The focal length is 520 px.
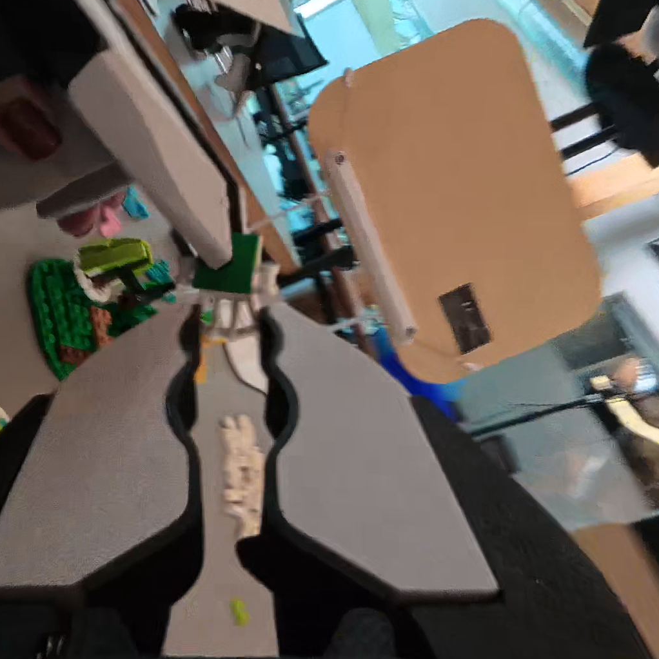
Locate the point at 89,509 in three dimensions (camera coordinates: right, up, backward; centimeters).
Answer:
(-3.4, -2.5, -6.8)

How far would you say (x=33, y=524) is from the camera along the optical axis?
0.210 ft

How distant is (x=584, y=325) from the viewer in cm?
425.5

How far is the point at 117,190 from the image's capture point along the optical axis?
14.5 cm

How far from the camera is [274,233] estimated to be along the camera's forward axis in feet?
2.62

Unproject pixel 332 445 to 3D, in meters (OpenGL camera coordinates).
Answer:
(-0.001, -0.019, -0.085)

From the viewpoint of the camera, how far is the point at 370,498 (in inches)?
3.03

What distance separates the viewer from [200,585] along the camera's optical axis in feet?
0.94

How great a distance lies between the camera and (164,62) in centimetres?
52.4

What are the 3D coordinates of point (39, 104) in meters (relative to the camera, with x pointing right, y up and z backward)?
(-0.072, 0.055, -0.117)

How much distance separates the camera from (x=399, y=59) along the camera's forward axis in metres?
0.56

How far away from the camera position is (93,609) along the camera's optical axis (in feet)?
0.18
